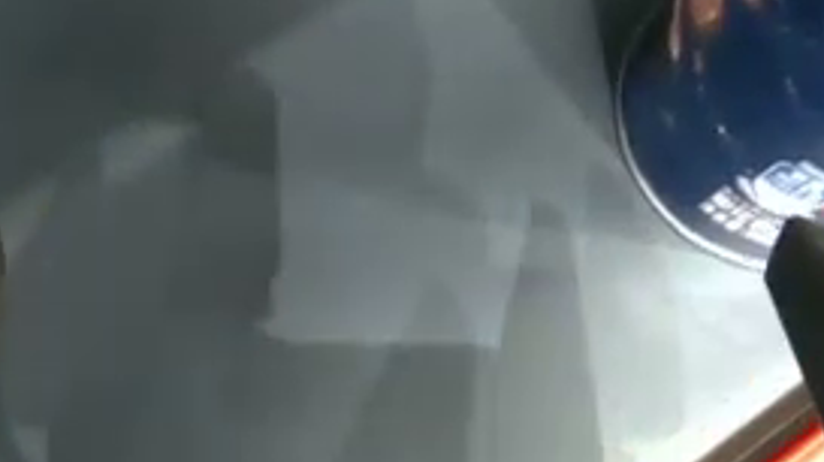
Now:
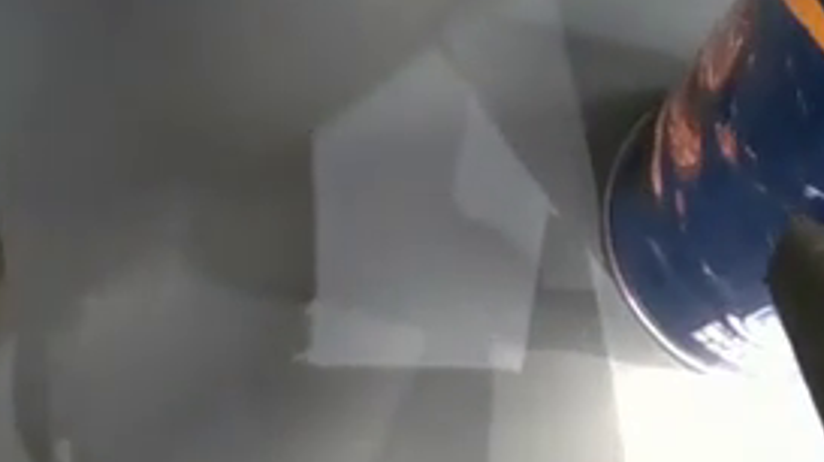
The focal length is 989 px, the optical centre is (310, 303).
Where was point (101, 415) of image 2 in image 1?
[226, 199]
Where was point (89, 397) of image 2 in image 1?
[215, 181]
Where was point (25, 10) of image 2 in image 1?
out of view
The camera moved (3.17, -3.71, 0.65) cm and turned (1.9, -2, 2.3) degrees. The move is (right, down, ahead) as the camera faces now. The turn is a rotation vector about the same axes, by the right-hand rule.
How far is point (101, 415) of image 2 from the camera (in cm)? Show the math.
In image 1: (226, 199)
Lens distortion: small
With the camera's turn undone = (226, 199) rotated by (-1.9, 2, -2.3) degrees = (257, 235)
Parallax in y = 235 - 415 = -180 px
Pixels from centre = 235 - 303 = -68 px
Depth = (focal length * move down - pixels from centre * move ahead) / parallax = (989 * (-3.71) - (-68) * 0.65) / (-180) = (-3669.19 - (-44.2)) / (-180) = -3624.99 / (-180) = 20.1 cm
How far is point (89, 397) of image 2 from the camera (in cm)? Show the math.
In image 1: (215, 181)
Lens distortion: small
With the camera's turn undone = (215, 181) rotated by (-1.9, 2, -2.3) degrees = (246, 218)
Parallax in y = 218 - 397 = -179 px
Pixels from centre = 218 - 303 = -85 px
Depth = (focal length * move down - pixels from centre * move ahead) / parallax = (989 * (-3.71) - (-85) * 0.65) / (-179) = (-3669.19 - (-55.25)) / (-179) = -3613.94 / (-179) = 20.2 cm
